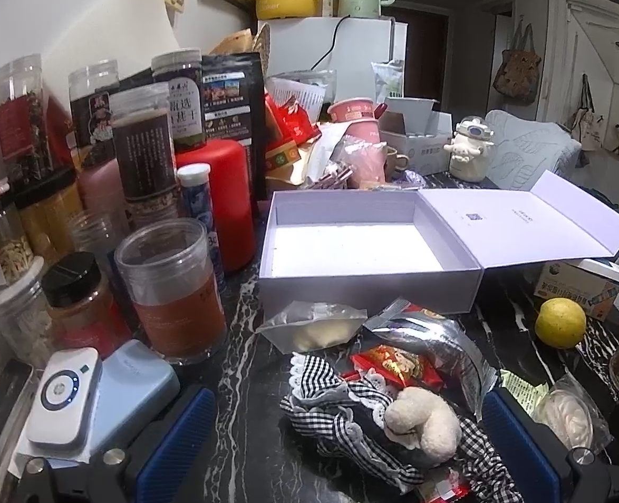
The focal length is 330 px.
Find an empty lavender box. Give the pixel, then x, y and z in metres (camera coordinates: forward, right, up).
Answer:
[363,248], at (0.437, 0.073, 0.004)

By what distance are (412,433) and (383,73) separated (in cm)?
76.5

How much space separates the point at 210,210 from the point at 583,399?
16.58 inches

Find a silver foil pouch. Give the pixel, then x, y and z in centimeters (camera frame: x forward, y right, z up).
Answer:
(432, 343), at (22.9, 9.4, -7.0)

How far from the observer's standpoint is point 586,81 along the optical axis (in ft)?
4.32

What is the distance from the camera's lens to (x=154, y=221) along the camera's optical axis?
0.29m

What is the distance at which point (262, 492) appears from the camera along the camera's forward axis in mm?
174

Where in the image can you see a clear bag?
[313, 327]

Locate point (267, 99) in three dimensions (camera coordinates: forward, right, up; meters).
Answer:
(0.453, -0.069, 0.233)

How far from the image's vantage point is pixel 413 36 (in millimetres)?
3130

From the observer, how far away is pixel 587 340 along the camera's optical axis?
0.27m

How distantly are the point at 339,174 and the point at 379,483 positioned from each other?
0.42 meters

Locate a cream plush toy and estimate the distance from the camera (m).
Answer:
(424,425), 0.156 m

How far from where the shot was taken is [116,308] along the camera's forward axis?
0.26 m

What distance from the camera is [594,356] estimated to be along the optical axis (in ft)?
0.81

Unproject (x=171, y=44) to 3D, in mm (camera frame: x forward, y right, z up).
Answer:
(508, -285, 421)

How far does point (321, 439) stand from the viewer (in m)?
0.18

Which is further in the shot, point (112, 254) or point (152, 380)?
point (112, 254)

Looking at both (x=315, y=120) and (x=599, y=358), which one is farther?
(x=315, y=120)

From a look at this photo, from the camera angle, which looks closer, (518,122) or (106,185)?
(106,185)

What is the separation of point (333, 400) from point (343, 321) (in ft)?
0.28
